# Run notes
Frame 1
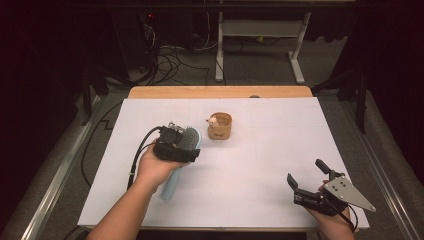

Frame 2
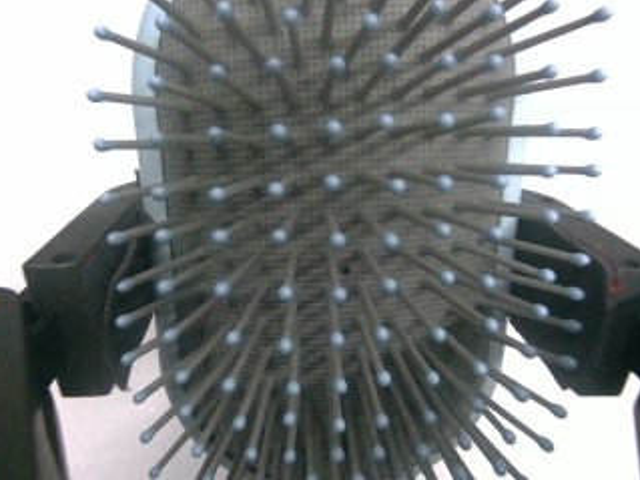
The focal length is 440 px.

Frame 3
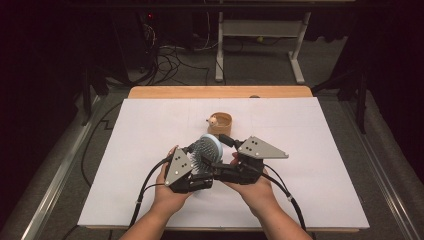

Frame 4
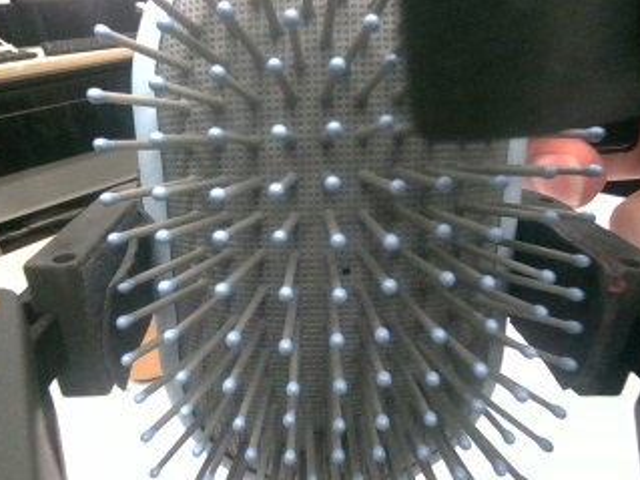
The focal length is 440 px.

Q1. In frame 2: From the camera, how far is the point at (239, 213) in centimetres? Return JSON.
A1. {"estimate_cm": 8.4}

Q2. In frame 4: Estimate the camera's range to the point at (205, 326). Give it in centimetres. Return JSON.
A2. {"estimate_cm": 8.5}

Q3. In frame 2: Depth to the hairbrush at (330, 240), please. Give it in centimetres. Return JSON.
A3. {"estimate_cm": 8.4}

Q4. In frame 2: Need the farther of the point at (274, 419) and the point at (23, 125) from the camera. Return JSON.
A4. {"estimate": "point at (23, 125)"}

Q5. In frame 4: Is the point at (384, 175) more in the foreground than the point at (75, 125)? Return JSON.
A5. {"estimate": true}

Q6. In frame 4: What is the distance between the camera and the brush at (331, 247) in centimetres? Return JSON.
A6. {"estimate_cm": 8.1}

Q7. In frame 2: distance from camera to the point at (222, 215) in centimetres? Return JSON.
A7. {"estimate_cm": 8.2}

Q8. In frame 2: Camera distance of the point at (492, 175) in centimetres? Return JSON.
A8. {"estimate_cm": 8.1}

